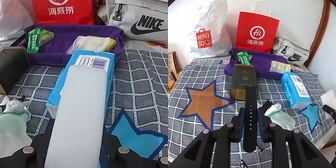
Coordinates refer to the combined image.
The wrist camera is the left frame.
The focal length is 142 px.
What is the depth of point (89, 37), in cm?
39.5
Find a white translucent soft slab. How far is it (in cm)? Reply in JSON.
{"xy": [78, 126], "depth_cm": 8.3}
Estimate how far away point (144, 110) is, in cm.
24.4
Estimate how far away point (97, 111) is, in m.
0.089
